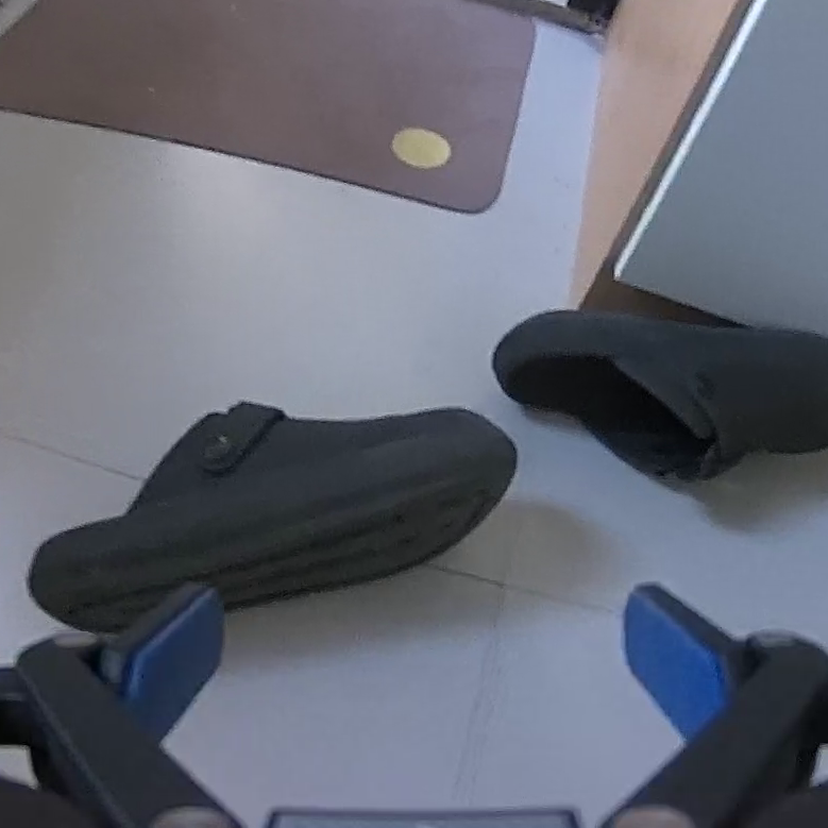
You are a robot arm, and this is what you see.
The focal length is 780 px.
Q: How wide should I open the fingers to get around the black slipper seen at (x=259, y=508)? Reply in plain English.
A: Roughly 11.2 cm.
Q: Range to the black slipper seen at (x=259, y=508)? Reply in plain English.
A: I'd estimate 39.5 cm.
